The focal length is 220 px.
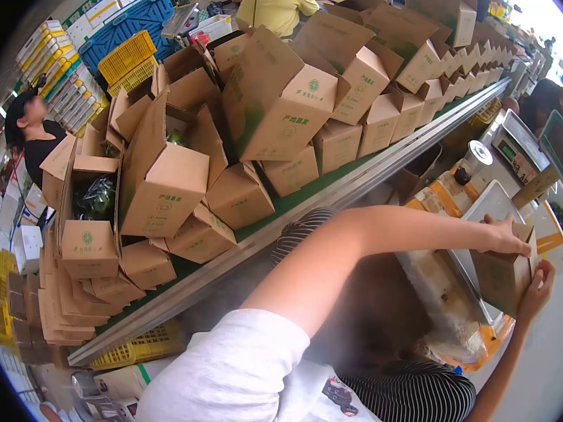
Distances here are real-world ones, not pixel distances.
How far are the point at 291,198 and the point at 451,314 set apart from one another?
1.636 feet

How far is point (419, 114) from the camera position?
0.420m

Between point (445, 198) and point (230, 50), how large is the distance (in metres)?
0.642

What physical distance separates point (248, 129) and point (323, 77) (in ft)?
0.405

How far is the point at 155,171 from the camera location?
0.206 meters

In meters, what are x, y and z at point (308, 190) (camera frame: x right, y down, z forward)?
(0.060, -0.046, 0.483)

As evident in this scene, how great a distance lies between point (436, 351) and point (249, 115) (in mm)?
825

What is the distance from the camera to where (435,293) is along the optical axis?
403 mm

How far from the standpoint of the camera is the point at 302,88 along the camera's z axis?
0.234m

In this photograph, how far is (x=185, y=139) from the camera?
33.4 cm

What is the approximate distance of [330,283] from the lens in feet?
0.680

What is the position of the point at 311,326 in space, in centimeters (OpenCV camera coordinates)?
(2.8, 11.5, 19.2)

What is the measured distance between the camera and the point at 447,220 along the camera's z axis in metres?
0.209

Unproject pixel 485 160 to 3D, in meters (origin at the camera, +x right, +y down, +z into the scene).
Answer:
(0.534, -0.138, 0.364)

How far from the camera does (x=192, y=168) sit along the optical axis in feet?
0.831

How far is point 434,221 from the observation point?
0.697 ft
